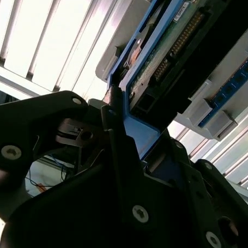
Depth reading at the disk at column 177, row 50?
roughly 10.5 centimeters
Depth reading at the spot at column 164, row 233?
roughly 6.9 centimeters
Depth reading at the spot at column 76, row 77?
roughly 29.3 centimeters
Depth reading at the spot at column 161, row 185?
roughly 8.8 centimeters
Depth reading at the spot at column 22, row 41?
roughly 26.9 centimeters
Depth reading at the spot at column 106, row 129?
roughly 9.8 centimeters
Need the closer of the spot at column 1, row 100 and the spot at column 222, row 76 to the camera.
the spot at column 222, row 76
how far between the spot at column 22, row 41 and the disk at column 177, row 50
roughly 23.6 centimeters
